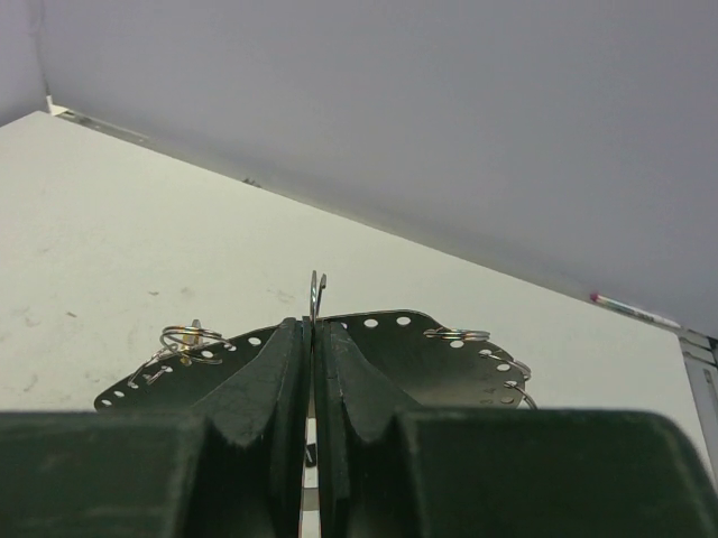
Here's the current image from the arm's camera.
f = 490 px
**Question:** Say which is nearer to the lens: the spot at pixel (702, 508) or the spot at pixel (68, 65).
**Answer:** spot at pixel (702, 508)

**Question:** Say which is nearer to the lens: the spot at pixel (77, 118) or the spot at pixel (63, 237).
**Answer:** spot at pixel (63, 237)

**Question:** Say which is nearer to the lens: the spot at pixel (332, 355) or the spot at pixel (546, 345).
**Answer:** spot at pixel (332, 355)

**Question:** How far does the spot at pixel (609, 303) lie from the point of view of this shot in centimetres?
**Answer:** 75.1

